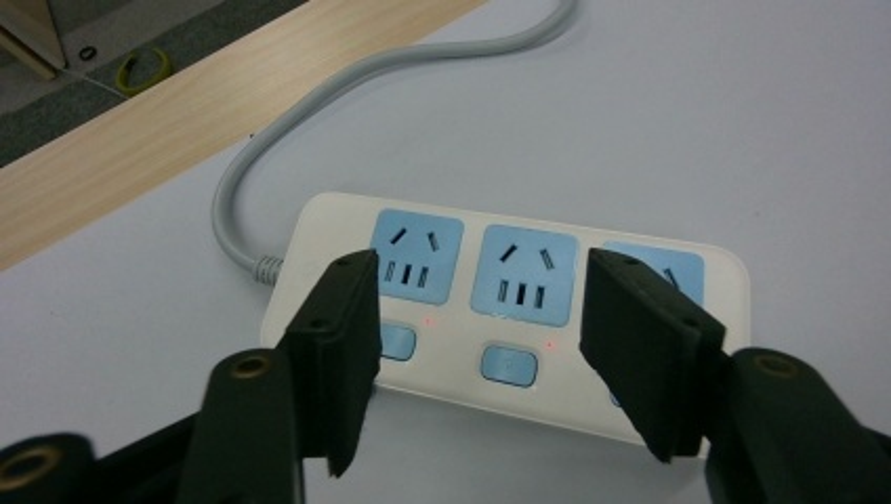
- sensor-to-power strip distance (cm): 16.3
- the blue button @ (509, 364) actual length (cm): 1.8
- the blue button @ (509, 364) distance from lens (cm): 15.0
